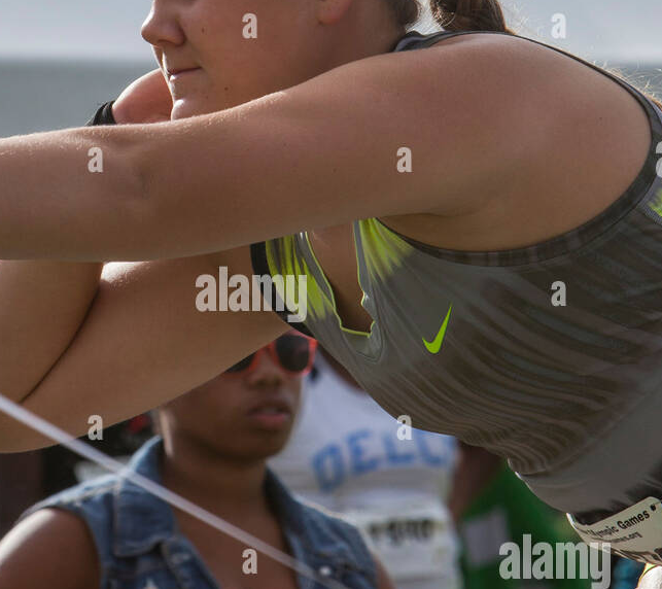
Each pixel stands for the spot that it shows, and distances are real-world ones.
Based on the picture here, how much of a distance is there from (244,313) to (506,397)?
0.40 metres

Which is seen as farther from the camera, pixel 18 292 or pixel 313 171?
pixel 18 292

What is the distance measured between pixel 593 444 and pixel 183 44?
19.6 inches

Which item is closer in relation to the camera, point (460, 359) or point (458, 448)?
point (460, 359)

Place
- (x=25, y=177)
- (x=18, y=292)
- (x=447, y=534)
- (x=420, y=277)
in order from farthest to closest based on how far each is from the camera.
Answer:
(x=447, y=534)
(x=18, y=292)
(x=420, y=277)
(x=25, y=177)

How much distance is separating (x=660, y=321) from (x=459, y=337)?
16cm

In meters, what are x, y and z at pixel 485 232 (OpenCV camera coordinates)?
(0.12, -0.05, 1.21)

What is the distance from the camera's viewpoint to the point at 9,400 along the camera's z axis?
1571mm

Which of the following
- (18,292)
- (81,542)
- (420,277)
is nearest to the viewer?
(420,277)

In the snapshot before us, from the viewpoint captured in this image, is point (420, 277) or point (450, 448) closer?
point (420, 277)

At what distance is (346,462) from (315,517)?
37.8 inches

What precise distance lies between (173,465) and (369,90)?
1.41 meters

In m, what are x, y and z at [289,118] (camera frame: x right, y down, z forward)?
(-0.03, -0.13, 1.10)

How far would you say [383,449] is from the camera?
3.49 metres

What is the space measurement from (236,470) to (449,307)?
4.06ft

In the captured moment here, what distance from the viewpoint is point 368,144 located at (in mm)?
1103

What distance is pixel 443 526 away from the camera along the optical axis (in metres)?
3.54

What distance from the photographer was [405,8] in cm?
144

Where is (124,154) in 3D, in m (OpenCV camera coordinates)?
(-0.15, -0.10, 1.08)

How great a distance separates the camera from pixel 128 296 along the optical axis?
1.62 meters

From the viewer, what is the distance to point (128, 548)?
2.19 meters

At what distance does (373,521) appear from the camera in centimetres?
344

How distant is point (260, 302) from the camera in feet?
5.25
